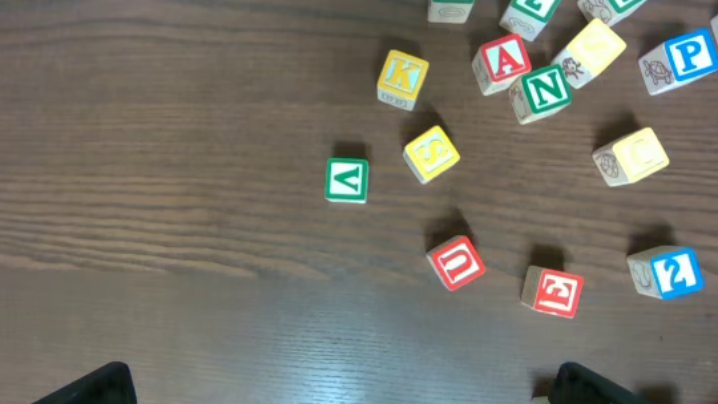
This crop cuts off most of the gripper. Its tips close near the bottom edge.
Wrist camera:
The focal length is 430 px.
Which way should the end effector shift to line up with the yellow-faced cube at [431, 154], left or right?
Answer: Right.
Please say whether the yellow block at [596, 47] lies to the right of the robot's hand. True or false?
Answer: True.
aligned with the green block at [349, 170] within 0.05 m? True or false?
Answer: True.
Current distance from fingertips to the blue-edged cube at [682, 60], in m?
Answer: About 0.348 m.
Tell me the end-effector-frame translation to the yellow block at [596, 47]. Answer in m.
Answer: Right: 0.181 m, up: 0.059 m, forward: 0.258 m.
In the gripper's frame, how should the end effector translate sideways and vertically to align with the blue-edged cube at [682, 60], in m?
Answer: Right: 0.238 m, up: 0.051 m.
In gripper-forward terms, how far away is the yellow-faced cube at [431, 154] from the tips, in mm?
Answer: About 235 mm.
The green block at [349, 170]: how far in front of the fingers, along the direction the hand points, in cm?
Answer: About 23.5 cm.
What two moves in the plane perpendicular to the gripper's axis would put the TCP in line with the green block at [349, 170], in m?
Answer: Right: 0.008 m, down: 0.025 m.
